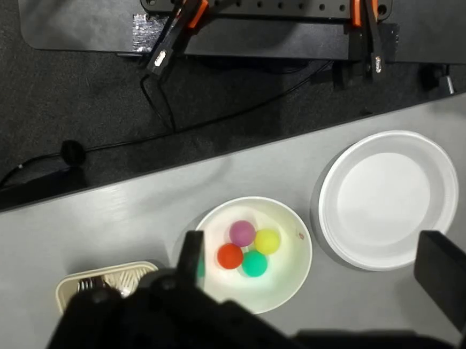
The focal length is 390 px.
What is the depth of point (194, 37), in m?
0.520
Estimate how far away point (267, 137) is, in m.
1.391
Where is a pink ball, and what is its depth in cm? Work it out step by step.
Location: (242, 233)
Edge pixels: (228, 233), (255, 233)
Size in the image = 255 - 228 = 27 px
Real size ≈ 4.1 cm
Distance from the camera = focal length * real size / size in the image = 390 * 4.1 / 27 = 59.2 cm
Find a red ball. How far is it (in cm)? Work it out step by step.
Location: (229, 255)
Edge pixels: (216, 256), (243, 256)
Size in the image = 243 - 216 = 27 px
Real size ≈ 4.1 cm
Distance from the camera = focal length * real size / size in the image = 390 * 4.1 / 27 = 59.2 cm
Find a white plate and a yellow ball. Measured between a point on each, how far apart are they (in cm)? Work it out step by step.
White plate: pixel (389, 200), depth ≈ 63.0 cm
Yellow ball: pixel (266, 241), depth ≈ 57.9 cm
Gap in the image plane ≈ 21.1 cm
Depth gap = 63.0 - 57.9 = 5.1 cm
Total distance = sqrt(gap in the image plane^2 + depth gap^2) = sqrt(21.1^2 + 5.1^2) = 21.7 cm
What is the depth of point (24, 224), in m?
0.591
